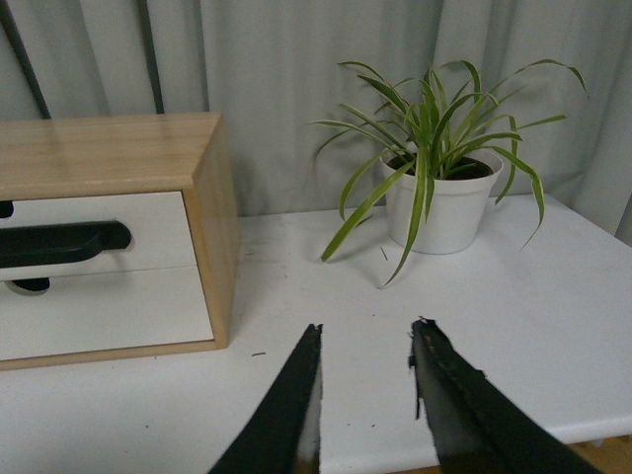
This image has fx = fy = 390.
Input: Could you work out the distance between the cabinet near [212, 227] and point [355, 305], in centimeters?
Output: Approximately 21.5 cm.
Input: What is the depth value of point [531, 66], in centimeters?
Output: Approximately 62.2 cm.
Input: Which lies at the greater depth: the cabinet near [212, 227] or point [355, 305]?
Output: Point [355, 305].
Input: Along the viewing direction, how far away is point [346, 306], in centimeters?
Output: Approximately 51.9 cm.
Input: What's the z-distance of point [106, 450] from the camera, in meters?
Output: Approximately 0.351 m.
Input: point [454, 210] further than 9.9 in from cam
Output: Yes.
